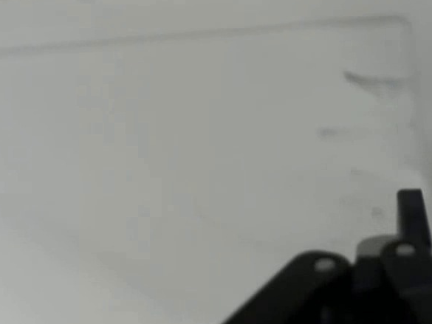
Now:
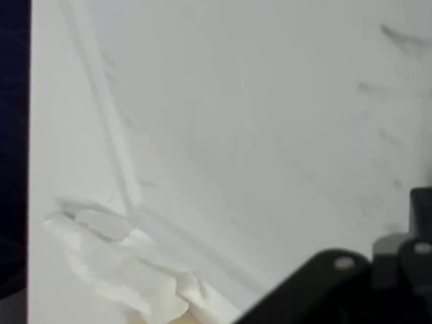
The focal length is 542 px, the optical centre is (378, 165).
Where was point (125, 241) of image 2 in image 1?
out of view
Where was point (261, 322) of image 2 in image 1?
on the gripper
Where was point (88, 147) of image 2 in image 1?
out of view
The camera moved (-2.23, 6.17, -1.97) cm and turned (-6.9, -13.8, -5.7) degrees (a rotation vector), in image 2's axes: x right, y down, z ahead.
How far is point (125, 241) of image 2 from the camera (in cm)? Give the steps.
Same point in image 1: out of view, so can't triangulate
Depth ≈ 62.4 cm
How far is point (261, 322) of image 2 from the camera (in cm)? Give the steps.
Same point in image 1: it moves with the camera, so can't triangulate
Depth ≈ 10.0 cm
